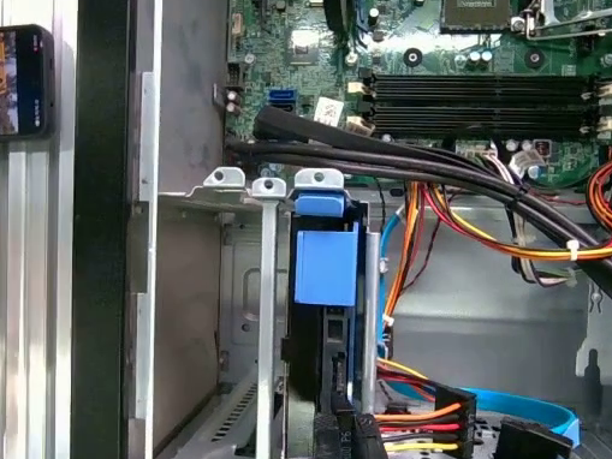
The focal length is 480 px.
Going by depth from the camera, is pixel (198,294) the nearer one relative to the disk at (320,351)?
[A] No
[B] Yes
[A] No
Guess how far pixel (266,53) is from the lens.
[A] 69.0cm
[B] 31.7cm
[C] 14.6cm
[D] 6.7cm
[B] 31.7cm
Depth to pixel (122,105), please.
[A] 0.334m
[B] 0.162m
[B] 0.162m
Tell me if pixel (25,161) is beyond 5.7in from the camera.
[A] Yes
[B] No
[A] Yes
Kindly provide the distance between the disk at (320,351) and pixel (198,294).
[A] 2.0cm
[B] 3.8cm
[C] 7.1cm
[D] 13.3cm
[D] 13.3cm
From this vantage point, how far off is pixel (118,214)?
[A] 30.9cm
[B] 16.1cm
[B] 16.1cm
